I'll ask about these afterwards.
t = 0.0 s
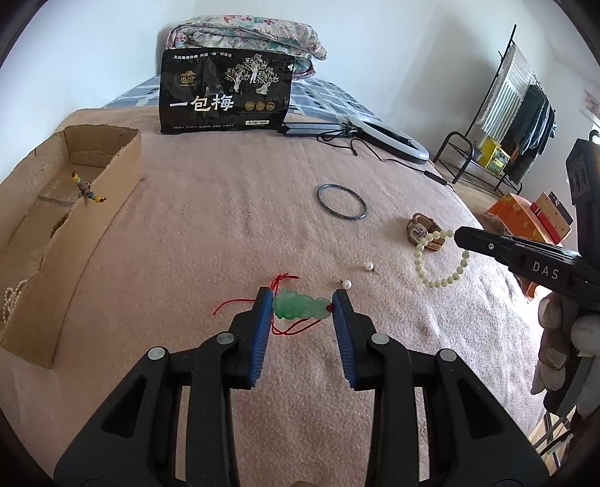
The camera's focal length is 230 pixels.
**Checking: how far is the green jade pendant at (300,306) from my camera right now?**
Approx. 114 mm.

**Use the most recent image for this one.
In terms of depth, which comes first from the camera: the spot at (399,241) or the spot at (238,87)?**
The spot at (399,241).

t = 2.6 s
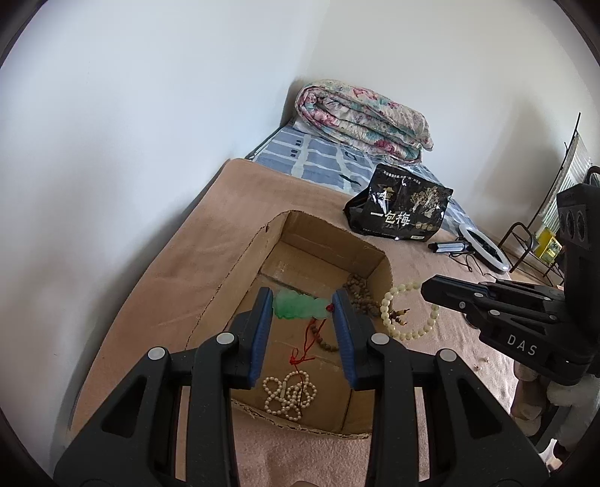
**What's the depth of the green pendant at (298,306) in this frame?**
Approx. 116 mm.

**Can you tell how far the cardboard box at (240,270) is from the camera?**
Approx. 237 mm.

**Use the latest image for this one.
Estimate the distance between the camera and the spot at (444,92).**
Approx. 1151 mm.

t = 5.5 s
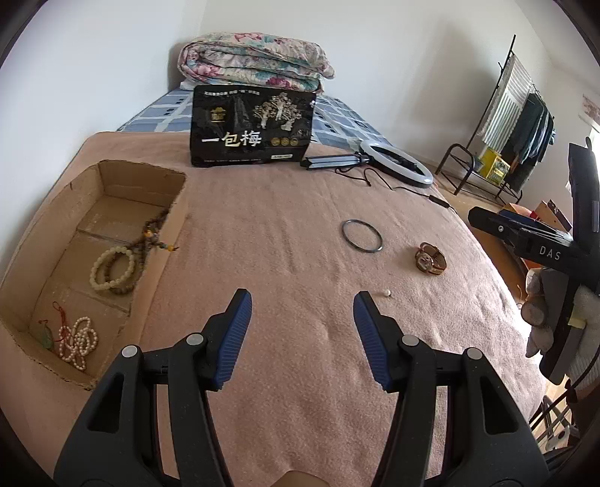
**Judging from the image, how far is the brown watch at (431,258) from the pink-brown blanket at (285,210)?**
Approx. 242 mm.

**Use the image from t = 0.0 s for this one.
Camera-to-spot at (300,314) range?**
Approx. 112 mm.

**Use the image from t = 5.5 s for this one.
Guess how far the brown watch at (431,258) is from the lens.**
Approx. 323 mm.

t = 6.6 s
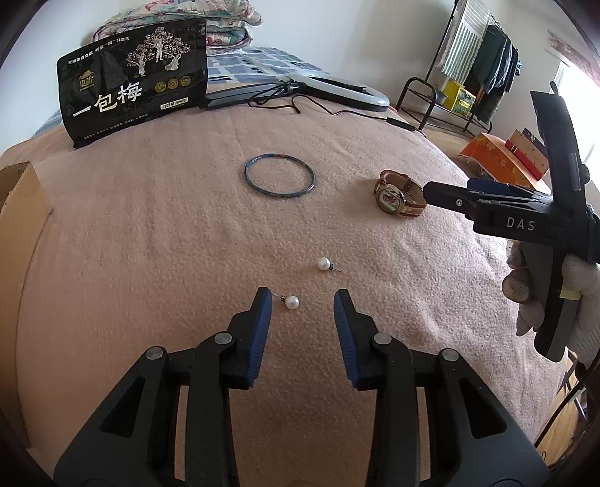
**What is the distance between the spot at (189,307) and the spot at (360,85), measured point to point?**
Approx. 660 mm.

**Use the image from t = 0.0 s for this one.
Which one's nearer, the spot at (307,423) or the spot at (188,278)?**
The spot at (307,423).

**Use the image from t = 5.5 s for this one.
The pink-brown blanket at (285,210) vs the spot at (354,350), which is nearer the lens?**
The spot at (354,350).

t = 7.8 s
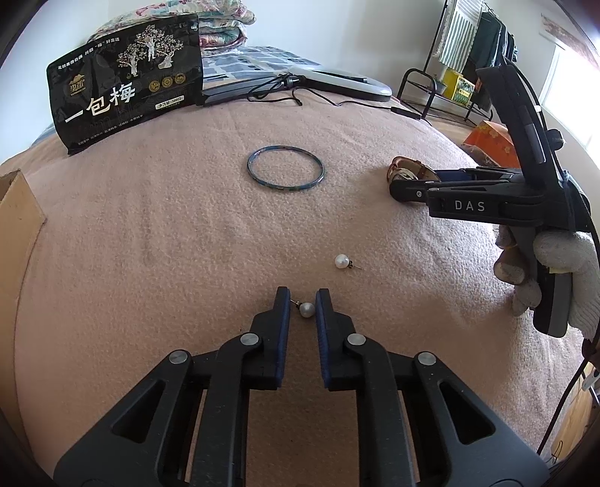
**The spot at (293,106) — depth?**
Approx. 312 mm.

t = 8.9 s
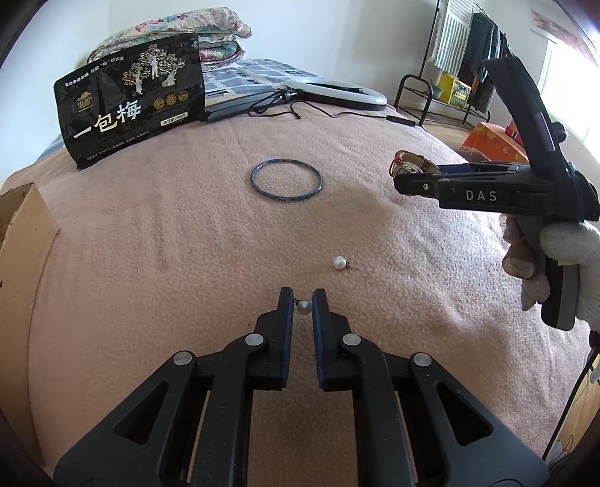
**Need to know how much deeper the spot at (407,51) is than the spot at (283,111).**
Approx. 1040 mm.

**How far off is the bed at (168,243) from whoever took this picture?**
Approx. 153 mm.

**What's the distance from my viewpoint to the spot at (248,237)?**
Approx. 166 mm.

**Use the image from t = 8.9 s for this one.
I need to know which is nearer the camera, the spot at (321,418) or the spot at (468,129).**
The spot at (321,418).

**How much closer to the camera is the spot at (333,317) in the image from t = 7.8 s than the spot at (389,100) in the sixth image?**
1692 mm.

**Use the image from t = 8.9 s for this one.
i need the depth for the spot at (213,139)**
Approx. 267 mm.

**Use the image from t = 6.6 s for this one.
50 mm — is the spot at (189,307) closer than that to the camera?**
No.

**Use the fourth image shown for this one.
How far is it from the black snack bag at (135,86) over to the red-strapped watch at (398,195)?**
Approx. 369 mm.

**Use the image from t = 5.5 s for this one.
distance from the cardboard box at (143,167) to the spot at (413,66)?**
Approx. 1924 mm.

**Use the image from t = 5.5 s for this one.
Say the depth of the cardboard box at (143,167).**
Approx. 242 mm.

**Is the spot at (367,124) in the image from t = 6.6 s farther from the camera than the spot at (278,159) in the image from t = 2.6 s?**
No.

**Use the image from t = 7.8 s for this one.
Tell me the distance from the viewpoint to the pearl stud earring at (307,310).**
Approx. 118 mm.

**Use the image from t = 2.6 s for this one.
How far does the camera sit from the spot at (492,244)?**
Approx. 664 mm.

